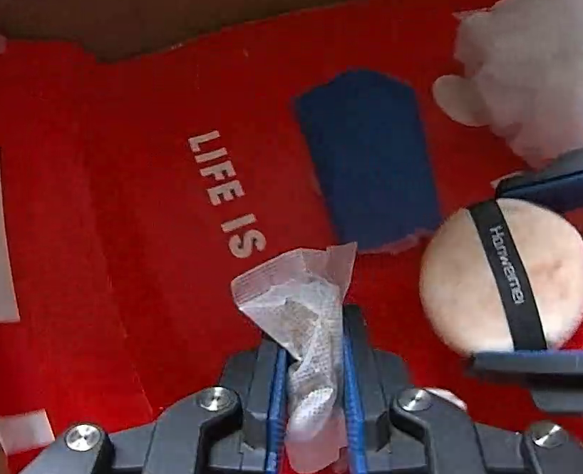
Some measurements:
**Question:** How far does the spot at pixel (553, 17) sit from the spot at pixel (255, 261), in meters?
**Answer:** Close to 0.152 meters.

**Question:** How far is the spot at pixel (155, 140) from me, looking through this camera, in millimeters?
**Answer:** 167 millimeters.

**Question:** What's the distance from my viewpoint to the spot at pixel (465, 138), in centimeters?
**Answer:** It's 17.9 centimeters away.

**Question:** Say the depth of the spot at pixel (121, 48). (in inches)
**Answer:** Close to 6.8 inches.

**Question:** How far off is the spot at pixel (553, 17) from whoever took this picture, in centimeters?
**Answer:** Maybe 13.5 centimeters.

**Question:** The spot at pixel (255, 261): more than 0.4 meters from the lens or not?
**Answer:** Nope

